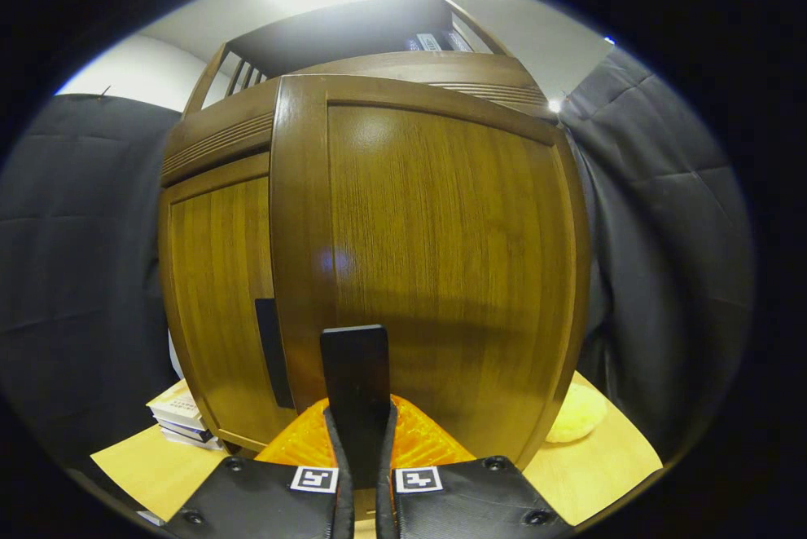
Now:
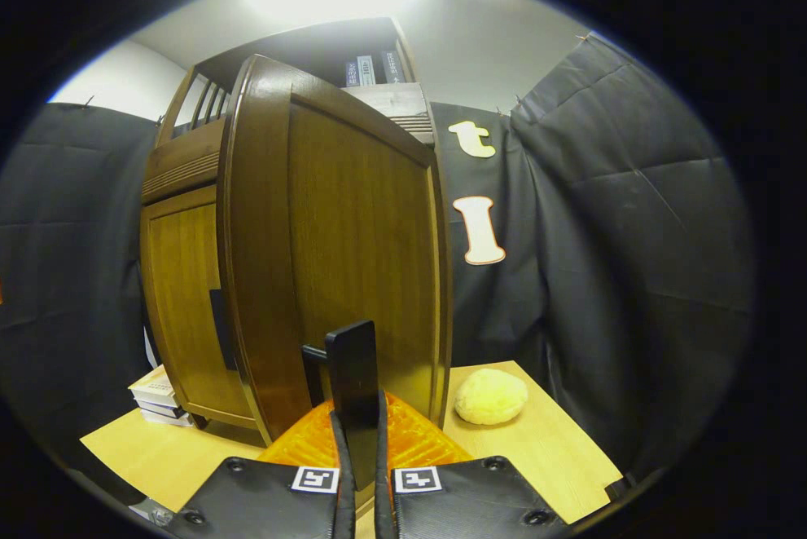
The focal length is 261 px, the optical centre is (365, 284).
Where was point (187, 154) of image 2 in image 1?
[221, 122]
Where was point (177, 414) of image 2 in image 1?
[205, 437]
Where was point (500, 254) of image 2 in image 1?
hidden
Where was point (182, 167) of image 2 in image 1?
[216, 136]
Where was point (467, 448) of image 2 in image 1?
[544, 472]
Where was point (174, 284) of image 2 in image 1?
[202, 287]
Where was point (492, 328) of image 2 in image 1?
hidden
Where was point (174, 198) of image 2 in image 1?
[204, 173]
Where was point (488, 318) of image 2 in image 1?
hidden
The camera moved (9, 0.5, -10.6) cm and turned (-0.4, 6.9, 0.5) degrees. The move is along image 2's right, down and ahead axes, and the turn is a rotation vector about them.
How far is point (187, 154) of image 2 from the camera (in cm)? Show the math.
Same point in image 1: (221, 122)
Lens distortion: too large to triangulate
Depth by eye ≈ 34.2 cm
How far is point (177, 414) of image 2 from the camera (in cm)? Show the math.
Same point in image 1: (205, 437)
Lens distortion: too large to triangulate
Depth by eye ≈ 45.8 cm
